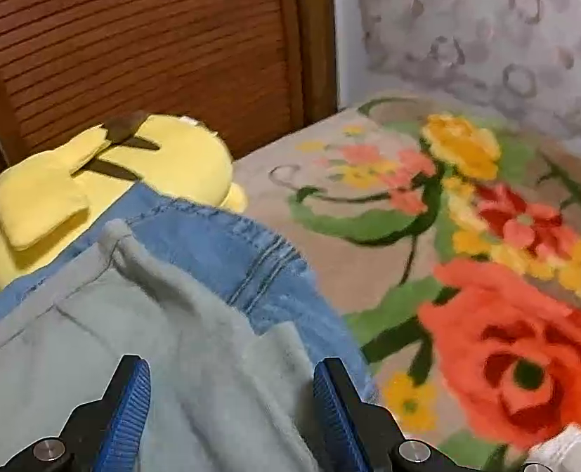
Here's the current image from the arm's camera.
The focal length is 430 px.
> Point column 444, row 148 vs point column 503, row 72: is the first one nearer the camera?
Yep
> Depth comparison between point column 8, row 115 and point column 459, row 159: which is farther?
Point column 459, row 159
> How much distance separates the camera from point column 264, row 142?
1132 millimetres
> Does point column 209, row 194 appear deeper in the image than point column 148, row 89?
Nope
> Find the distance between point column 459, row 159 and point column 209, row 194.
528 millimetres
